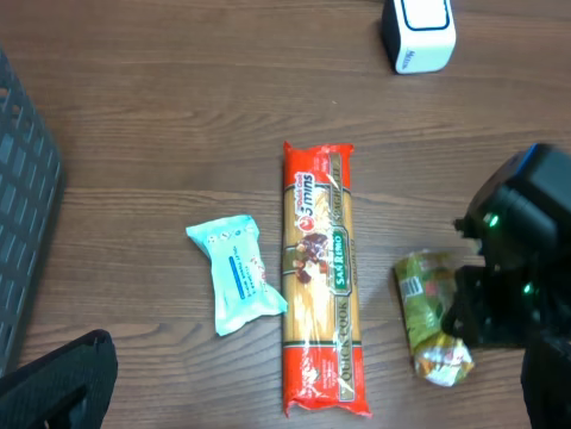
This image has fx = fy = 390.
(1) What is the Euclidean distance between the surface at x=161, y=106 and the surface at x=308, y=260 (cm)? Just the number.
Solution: 30
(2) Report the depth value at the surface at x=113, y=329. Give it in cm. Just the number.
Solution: 42
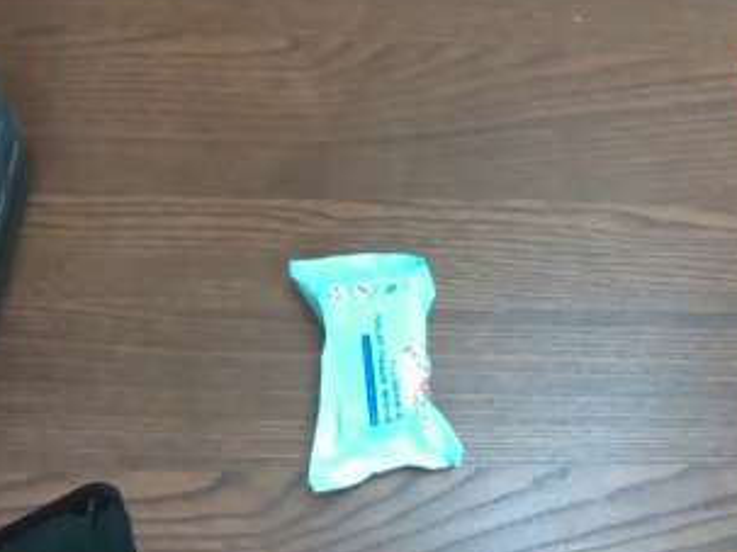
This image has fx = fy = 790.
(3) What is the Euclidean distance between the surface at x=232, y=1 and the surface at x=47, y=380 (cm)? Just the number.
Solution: 27
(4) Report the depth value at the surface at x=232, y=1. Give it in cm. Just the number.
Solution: 56
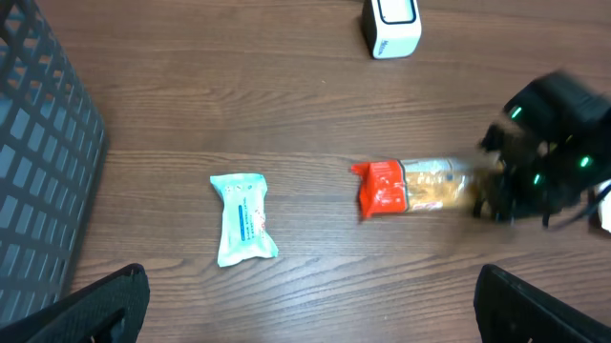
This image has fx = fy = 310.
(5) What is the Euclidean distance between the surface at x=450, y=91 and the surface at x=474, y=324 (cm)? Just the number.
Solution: 59
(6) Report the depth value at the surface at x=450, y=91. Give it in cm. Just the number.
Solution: 59
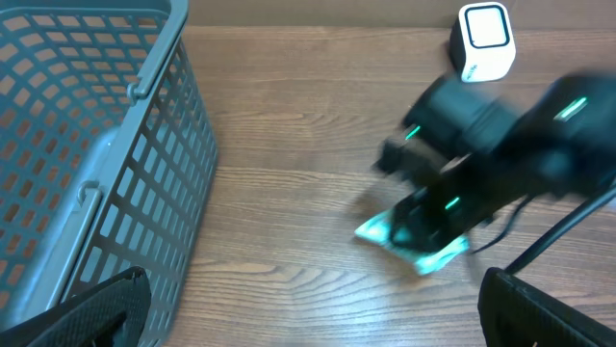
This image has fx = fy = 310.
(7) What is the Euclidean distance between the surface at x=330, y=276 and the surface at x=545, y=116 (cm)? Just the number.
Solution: 33
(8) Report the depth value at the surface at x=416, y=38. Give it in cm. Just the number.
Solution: 67
